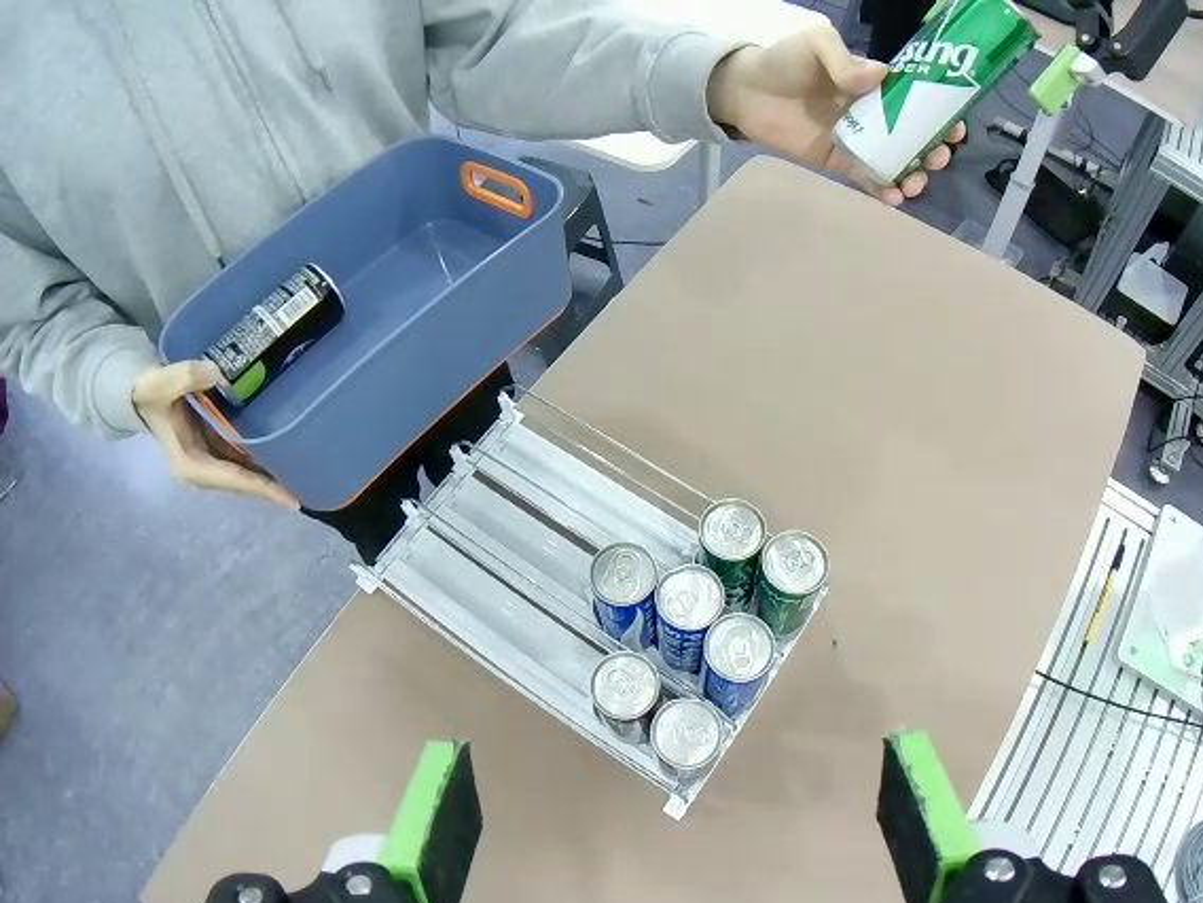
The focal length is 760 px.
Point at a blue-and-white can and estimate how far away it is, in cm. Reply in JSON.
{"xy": [742, 645], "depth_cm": 54.2}
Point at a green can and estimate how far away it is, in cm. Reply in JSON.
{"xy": [793, 573], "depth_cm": 56.5}
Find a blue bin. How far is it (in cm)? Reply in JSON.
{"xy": [439, 242], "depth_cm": 61.6}
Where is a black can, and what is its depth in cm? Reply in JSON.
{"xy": [303, 308], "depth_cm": 50.8}
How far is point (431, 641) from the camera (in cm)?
68.3
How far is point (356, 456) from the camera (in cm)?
48.7
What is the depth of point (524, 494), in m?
0.744
